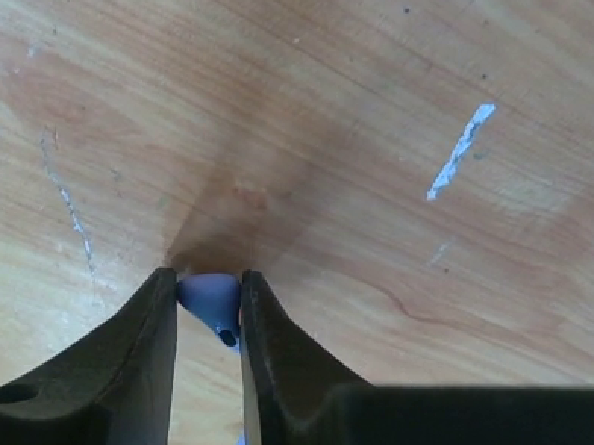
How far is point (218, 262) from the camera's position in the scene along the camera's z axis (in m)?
0.15

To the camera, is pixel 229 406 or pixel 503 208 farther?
pixel 229 406

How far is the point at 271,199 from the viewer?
0.455 ft

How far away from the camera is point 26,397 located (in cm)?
6.9

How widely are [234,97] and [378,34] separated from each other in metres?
0.03

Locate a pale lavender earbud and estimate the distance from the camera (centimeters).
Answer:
[206,292], 14.2 centimeters

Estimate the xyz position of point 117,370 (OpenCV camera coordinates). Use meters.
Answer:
(-0.026, 0.021, 0.083)

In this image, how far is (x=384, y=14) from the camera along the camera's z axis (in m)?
0.11

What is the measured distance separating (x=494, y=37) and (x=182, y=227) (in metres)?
0.08

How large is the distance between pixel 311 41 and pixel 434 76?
0.03 m

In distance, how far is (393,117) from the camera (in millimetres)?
127

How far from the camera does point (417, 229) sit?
0.486ft

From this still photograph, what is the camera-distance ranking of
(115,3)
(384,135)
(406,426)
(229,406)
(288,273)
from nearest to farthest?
(406,426) → (115,3) → (384,135) → (288,273) → (229,406)

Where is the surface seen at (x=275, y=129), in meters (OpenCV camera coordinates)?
(-0.005, -0.020, 0.127)

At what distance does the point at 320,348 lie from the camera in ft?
0.32

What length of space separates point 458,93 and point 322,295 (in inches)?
2.52

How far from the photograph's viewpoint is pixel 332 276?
156 mm

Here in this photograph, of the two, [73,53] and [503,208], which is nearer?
[73,53]
